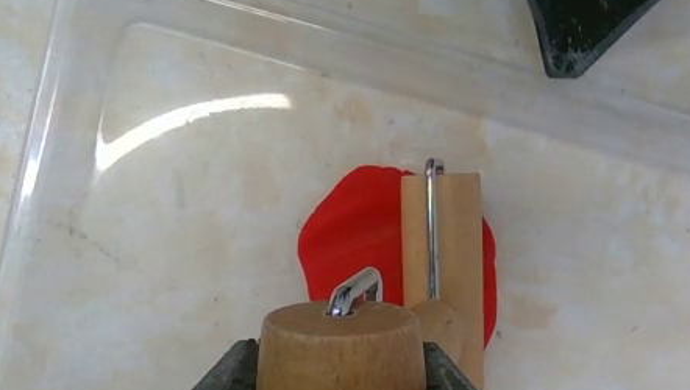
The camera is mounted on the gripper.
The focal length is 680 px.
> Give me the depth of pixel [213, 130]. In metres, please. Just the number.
0.272
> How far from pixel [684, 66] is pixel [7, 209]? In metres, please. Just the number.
0.282
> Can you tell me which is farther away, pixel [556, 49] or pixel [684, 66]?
pixel [684, 66]
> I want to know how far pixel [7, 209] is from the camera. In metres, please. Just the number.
0.267
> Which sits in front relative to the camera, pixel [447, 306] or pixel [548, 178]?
pixel [447, 306]
